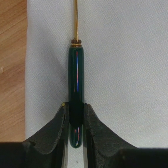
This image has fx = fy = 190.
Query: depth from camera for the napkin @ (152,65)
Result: 15.2cm.
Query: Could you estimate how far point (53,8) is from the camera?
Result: 13.4cm.
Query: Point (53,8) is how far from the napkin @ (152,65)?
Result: 8.6cm.
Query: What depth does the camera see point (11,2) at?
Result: 13.1cm.
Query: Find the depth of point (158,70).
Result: 15.3cm.
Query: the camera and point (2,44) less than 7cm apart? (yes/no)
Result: No.
